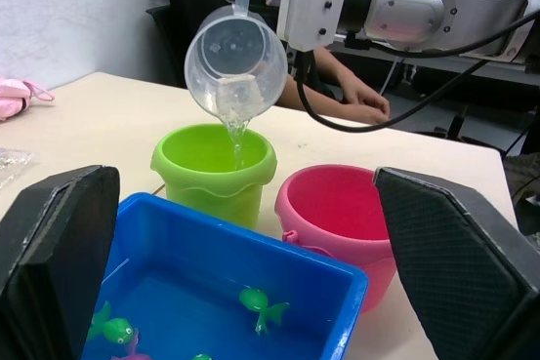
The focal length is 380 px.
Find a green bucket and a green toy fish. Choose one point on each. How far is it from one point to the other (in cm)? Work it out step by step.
Green bucket: pixel (193, 159), depth ~ 39.5 cm
Green toy fish: pixel (115, 330), depth ~ 26.5 cm
Gap in the image plane ~ 13.8 cm
Depth gap = 39.5 - 26.5 = 13.0 cm
Total distance = sqrt(gap in the image plane**2 + depth gap**2) = sqrt(13.8**2 + 13.0**2) = 19.0 cm
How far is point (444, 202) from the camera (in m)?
0.07
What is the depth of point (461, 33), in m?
0.31
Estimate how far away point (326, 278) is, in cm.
26.1
